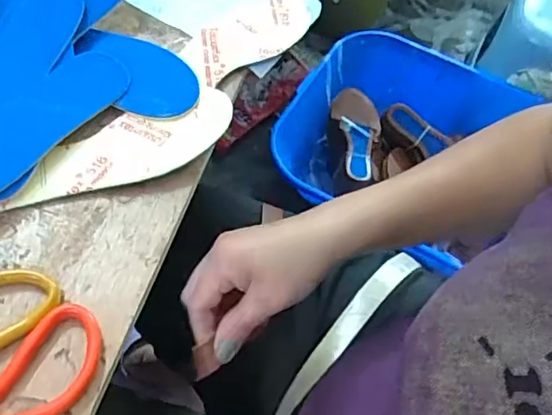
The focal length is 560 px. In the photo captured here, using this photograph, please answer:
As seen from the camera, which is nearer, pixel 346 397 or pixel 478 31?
pixel 346 397

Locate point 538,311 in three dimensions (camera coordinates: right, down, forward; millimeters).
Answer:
(99, 40, 226)

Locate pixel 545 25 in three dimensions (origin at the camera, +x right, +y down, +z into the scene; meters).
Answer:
(0.570, -0.388, 1.259)

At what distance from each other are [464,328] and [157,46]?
37.1cm

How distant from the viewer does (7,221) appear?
401 millimetres

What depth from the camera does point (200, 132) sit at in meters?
0.446

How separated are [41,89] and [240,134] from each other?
92.3 centimetres

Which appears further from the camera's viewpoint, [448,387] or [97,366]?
[97,366]

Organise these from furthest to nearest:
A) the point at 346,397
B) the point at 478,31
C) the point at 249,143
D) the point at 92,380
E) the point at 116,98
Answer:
the point at 478,31 → the point at 249,143 → the point at 116,98 → the point at 346,397 → the point at 92,380

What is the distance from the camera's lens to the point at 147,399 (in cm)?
102.3

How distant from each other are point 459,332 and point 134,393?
0.899 m

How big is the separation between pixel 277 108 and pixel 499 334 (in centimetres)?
119.2

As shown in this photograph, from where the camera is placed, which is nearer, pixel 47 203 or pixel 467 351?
pixel 467 351

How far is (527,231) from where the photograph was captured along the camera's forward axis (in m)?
0.255

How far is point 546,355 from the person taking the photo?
213 mm

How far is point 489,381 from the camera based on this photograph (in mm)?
222

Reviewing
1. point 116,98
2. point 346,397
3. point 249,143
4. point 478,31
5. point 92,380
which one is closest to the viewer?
point 92,380

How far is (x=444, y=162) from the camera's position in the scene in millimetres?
436

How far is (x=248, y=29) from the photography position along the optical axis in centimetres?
53.3

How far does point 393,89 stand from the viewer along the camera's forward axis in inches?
54.18

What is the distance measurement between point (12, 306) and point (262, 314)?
171 mm

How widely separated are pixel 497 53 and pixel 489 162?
103.2 centimetres

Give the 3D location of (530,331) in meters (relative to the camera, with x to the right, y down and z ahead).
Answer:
(0.095, 0.047, 0.222)
